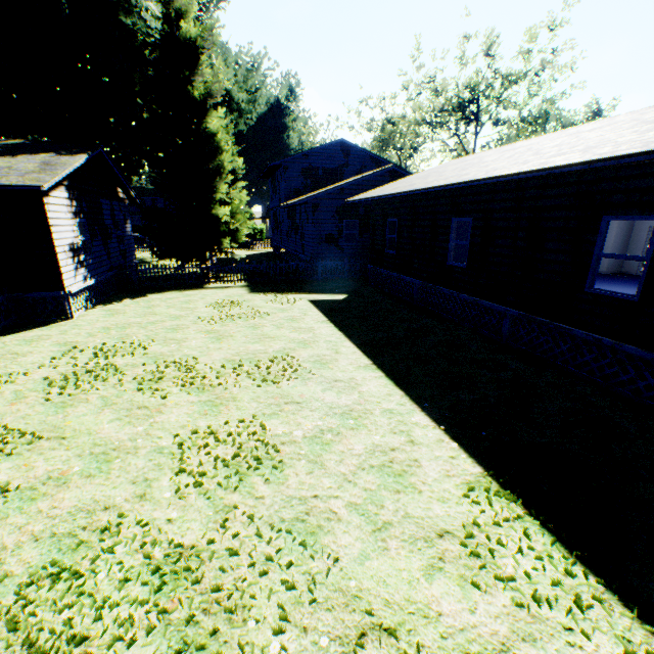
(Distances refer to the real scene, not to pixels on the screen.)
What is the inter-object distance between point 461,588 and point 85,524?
4296 millimetres

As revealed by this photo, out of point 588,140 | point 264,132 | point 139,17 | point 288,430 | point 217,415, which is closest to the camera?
point 288,430

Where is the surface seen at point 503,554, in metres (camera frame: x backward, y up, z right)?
(-3.58, -2.49, 1.93)

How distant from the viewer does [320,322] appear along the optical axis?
11758 mm

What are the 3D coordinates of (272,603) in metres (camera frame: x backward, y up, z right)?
(-3.12, -2.64, -0.52)

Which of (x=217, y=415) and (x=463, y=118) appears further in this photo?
(x=463, y=118)

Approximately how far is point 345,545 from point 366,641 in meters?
0.89

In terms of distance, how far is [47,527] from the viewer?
12.8 feet

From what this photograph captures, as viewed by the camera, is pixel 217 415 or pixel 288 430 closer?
pixel 288 430

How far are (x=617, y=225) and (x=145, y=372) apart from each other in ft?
67.0

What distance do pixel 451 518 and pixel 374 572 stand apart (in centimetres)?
122

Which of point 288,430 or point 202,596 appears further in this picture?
point 288,430

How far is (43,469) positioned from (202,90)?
20.8 m

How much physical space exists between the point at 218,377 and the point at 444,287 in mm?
8691

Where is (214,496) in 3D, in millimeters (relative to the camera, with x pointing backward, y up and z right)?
(-4332, -2240, -1496)

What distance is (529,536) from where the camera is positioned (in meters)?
3.78

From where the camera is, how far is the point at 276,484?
4.52 m

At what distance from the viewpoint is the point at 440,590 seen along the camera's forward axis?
127 inches

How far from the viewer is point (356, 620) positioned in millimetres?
2982

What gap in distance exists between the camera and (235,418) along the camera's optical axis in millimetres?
6039

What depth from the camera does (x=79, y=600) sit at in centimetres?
312

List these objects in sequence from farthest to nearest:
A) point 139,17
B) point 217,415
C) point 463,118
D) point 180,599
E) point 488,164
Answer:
point 463,118
point 139,17
point 488,164
point 217,415
point 180,599

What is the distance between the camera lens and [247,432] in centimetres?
560
